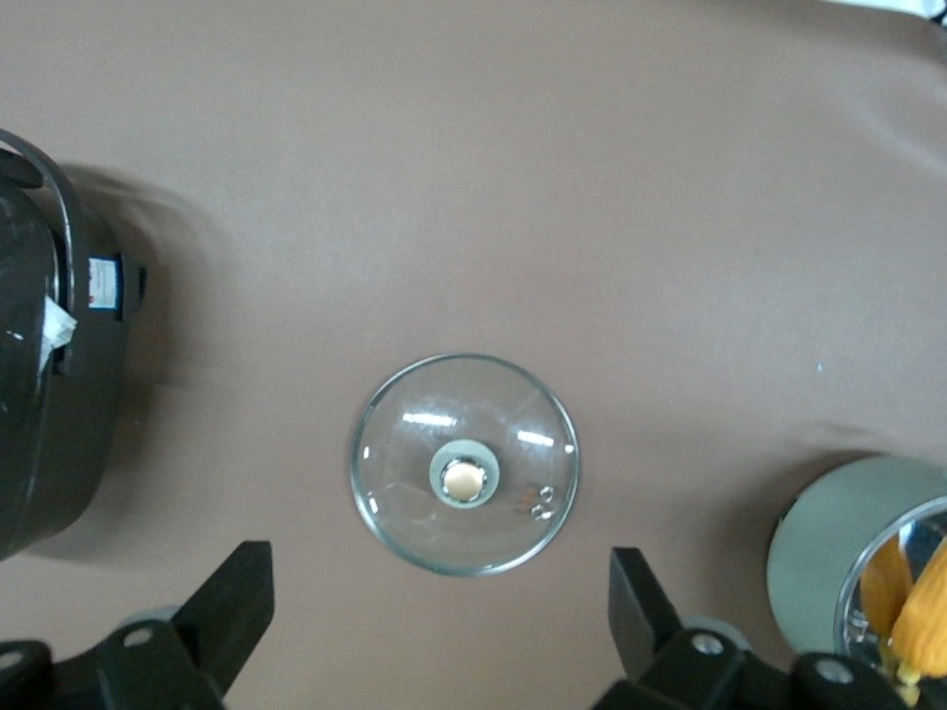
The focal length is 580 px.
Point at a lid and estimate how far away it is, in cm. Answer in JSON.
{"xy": [465, 465], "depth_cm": 55.1}
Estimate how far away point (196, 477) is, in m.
0.614
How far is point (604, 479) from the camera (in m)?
0.611
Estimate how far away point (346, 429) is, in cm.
61.0
